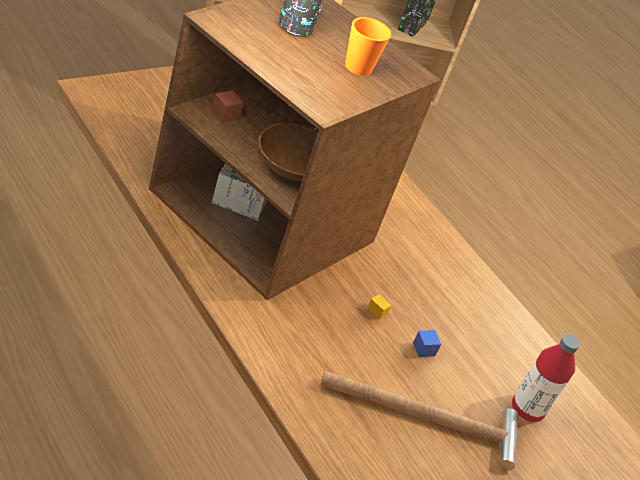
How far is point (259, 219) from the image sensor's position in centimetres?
194.0

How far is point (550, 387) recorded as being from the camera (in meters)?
1.699

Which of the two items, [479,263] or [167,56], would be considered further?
[167,56]

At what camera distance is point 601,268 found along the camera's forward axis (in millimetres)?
3406

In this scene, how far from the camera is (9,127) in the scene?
314.1 cm

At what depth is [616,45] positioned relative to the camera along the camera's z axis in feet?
15.153

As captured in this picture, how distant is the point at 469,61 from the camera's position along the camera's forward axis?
13.677 feet

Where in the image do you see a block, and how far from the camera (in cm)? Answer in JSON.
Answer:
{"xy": [427, 343], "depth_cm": 178.4}

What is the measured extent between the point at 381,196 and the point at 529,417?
0.470 m

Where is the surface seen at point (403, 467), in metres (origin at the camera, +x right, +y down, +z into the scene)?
(0.131, 0.358, 1.618)

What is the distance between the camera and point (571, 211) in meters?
3.597

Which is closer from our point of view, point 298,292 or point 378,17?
point 298,292

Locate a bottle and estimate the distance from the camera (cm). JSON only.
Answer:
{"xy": [546, 380], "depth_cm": 169.3}

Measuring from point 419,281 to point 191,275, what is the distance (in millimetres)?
438

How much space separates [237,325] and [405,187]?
1.880 ft

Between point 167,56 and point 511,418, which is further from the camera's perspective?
point 167,56

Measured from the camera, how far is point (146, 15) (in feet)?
12.435

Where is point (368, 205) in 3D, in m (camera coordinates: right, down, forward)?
(0.088, -0.062, 1.860)

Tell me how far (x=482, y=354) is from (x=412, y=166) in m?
1.757
